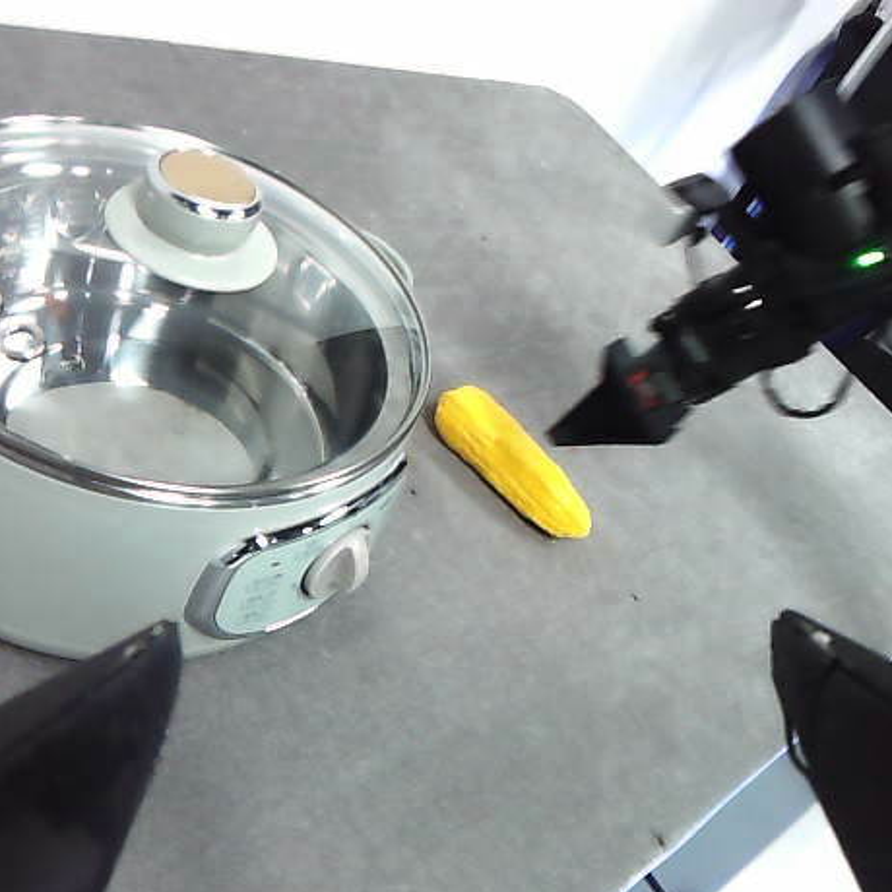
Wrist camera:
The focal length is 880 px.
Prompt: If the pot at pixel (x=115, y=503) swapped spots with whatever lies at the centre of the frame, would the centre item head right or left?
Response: left

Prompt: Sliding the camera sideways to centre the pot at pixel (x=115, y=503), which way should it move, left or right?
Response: left

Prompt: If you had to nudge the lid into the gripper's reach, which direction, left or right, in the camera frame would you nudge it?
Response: right

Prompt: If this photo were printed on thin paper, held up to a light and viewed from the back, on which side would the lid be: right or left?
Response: right

